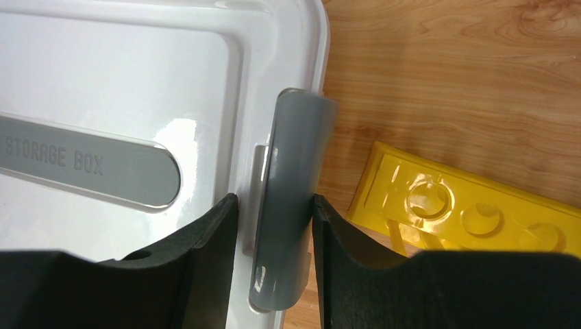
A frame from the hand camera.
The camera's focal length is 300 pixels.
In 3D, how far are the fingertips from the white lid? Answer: 8.3 cm
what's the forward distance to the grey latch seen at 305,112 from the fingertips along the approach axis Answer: 1.6 cm
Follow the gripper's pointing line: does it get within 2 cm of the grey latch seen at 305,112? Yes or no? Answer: no
